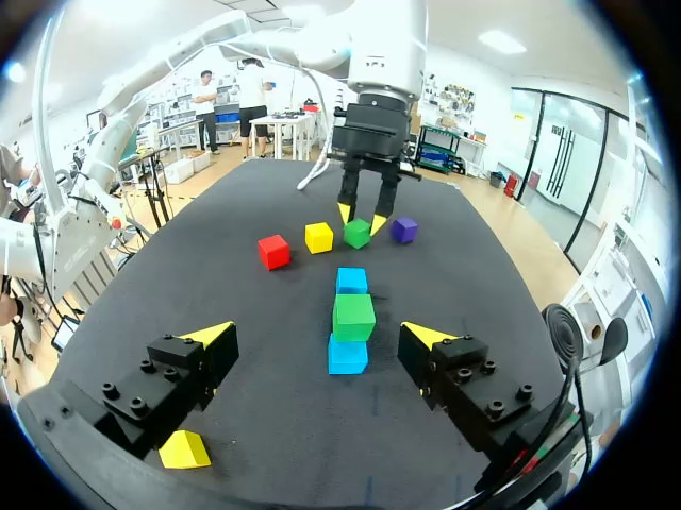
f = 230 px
Euclidean the surface at [388, 219]–the surface at [461, 196]	0.32 meters
Euclidean the surface at [263, 373]–the surface at [202, 155]	3.45 meters
Euclidean the surface at [486, 149]–the surface at [493, 163]	0.35 meters
